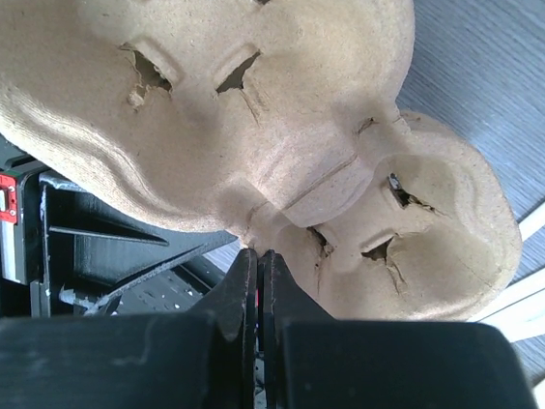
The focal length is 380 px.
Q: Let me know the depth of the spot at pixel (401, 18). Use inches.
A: 4.4 inches
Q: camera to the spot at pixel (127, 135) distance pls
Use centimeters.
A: 12.4 centimeters
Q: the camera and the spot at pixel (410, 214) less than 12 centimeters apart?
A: no
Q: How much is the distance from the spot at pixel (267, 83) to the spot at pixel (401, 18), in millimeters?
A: 46 millimeters
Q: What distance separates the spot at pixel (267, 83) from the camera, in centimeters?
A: 13.2 centimeters
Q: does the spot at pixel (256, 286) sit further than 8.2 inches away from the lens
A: no
